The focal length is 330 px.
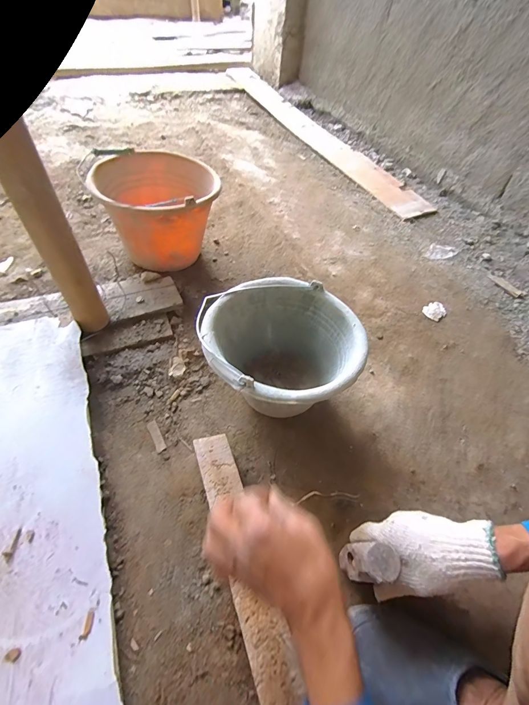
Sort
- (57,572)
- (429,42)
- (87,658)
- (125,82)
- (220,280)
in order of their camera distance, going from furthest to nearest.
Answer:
(125,82), (429,42), (220,280), (57,572), (87,658)

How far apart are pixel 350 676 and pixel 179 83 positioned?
231.5 cm

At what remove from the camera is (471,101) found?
105.0 cm

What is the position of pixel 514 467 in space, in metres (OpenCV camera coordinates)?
(0.451, 0.208, 0.594)

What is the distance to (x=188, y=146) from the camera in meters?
1.310

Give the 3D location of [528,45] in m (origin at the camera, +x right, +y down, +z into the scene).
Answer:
(0.716, -0.832, 0.891)

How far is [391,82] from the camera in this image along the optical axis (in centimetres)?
129.8

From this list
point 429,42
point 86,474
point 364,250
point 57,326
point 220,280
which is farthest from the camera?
point 429,42

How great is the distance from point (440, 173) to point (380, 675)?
141.5cm

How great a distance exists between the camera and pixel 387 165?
134.8 centimetres

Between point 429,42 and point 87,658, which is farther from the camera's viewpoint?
point 429,42

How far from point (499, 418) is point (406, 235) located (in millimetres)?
618

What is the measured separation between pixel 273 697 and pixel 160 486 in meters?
0.295

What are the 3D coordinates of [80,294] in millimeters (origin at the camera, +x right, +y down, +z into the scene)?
(-332, -106, 594)

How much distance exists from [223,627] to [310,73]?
85.79 inches

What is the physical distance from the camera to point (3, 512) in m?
0.468

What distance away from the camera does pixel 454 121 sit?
1.117m

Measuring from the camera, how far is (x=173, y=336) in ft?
2.299

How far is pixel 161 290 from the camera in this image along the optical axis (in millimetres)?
745

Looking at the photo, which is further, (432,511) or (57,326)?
(57,326)

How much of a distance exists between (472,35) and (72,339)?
1426mm

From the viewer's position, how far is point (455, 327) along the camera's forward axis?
778mm

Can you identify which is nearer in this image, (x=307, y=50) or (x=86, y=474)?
(x=86, y=474)
